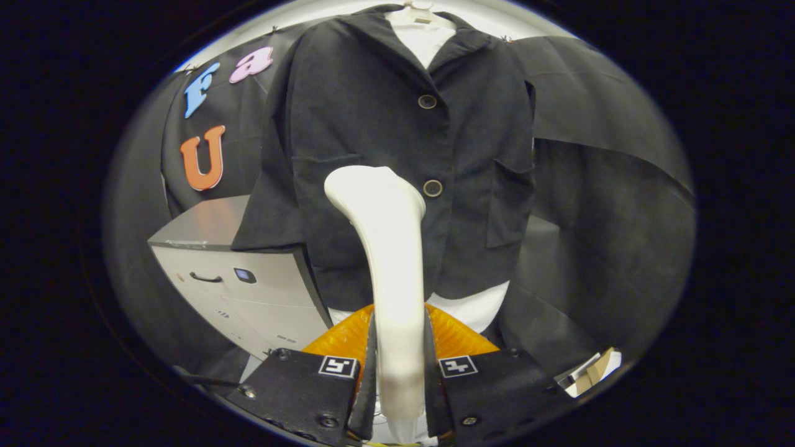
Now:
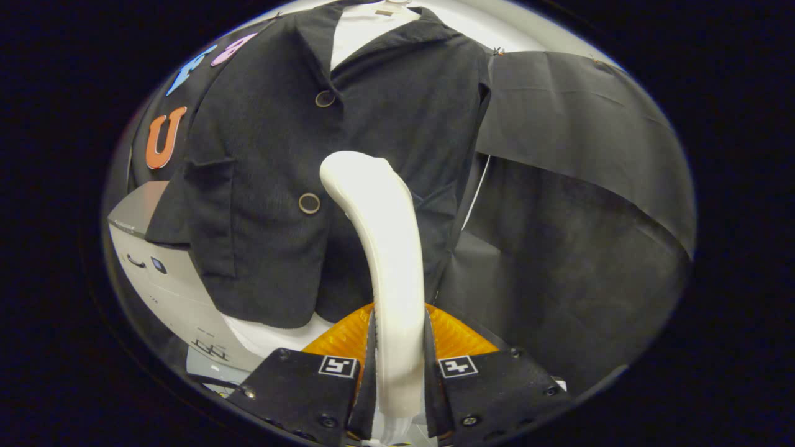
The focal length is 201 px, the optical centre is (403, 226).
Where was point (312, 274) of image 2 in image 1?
[435, 252]
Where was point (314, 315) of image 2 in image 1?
[428, 294]
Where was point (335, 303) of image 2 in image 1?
[450, 278]
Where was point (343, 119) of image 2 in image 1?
[449, 118]
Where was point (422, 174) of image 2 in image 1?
[508, 158]
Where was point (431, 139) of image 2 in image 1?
[509, 131]
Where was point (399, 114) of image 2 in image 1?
[483, 112]
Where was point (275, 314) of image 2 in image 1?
hidden
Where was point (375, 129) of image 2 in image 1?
[471, 125]
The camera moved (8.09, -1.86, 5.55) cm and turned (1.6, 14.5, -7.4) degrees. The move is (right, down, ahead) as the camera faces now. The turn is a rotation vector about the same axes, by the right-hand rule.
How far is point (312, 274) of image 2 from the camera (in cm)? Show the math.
Same point in image 1: (435, 252)
Lens distortion: too large to triangulate
Depth by eye ≈ 22.3 cm
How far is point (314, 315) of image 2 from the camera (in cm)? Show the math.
Same point in image 1: (428, 294)
Lens distortion: too large to triangulate
Depth by eye ≈ 25.7 cm
